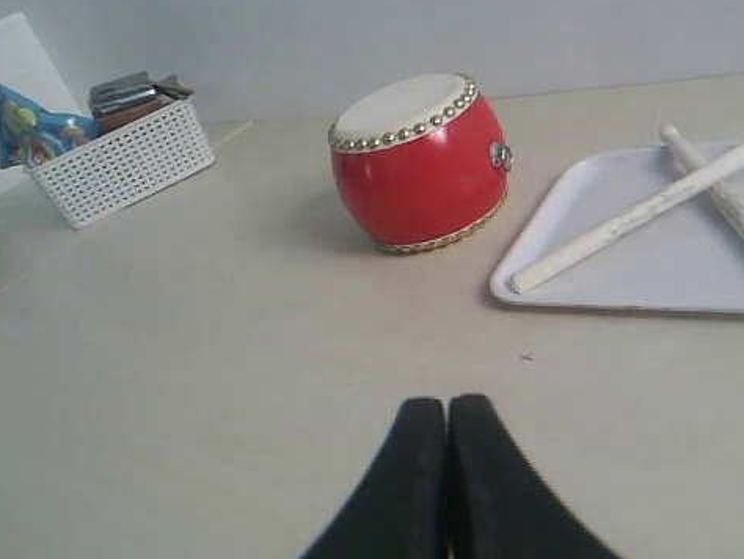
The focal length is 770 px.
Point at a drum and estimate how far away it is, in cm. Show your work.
Location: (419, 151)
Edges: (344, 202), (499, 124)
Size in the image = sqrt((499 - 344)^2 + (202 - 124)^2) = 174 px
Real size ≈ 13.8 cm
Depth = focal length * real size / size in the image = 770 * 13.8 / 174 = 61.1 cm
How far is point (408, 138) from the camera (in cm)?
56.4
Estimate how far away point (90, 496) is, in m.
0.495
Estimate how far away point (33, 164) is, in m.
0.993
